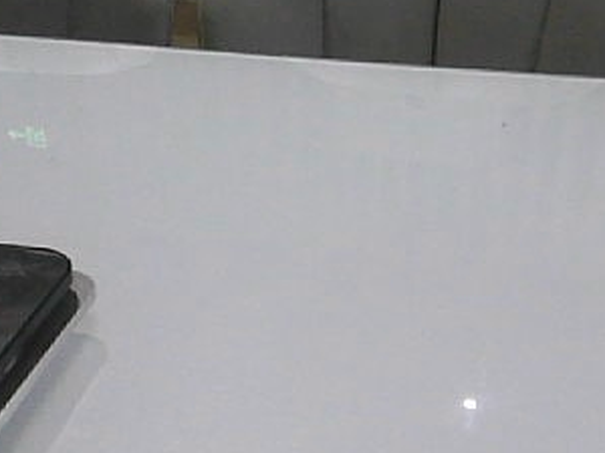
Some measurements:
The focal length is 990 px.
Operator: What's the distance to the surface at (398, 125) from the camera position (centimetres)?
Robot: Approximately 72.2 cm.
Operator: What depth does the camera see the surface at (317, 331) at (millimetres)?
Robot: Close to 470 mm.
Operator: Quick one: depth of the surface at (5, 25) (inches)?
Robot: Looks like 47.2 in.
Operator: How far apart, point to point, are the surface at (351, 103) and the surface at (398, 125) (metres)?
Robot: The distance is about 0.057 m.
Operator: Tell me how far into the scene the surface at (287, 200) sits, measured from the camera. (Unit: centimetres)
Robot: That's 60.5 cm.
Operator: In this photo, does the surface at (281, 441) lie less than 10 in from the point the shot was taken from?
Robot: no
